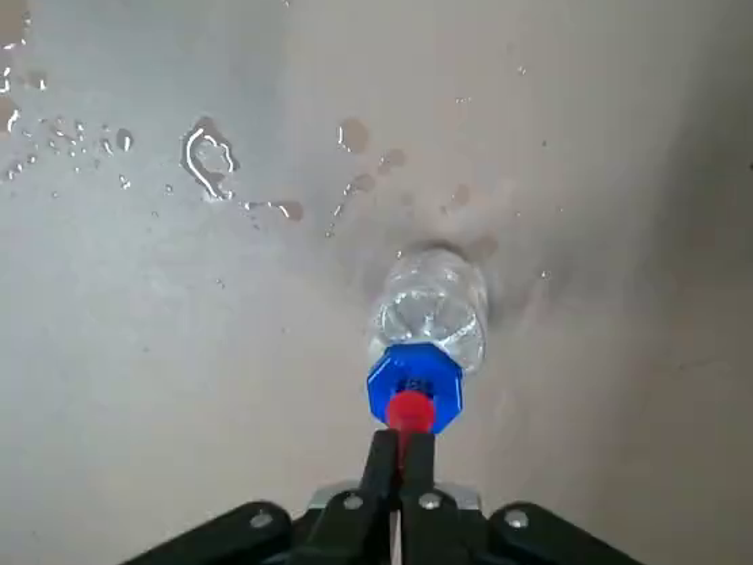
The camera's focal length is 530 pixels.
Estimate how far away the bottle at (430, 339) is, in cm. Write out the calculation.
Actual span: about 4.9 cm
Opposite edges: (372, 335), (485, 343)
Apparent span = sqrt((485 - 372)^2 + (343 - 335)^2) = 113 px
Distance from the camera = focal length * actual span / apparent span = 530 * 4.9 / 113 = 23.0 cm
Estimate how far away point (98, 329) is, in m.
0.320
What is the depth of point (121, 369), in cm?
32.7
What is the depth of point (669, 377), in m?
0.297
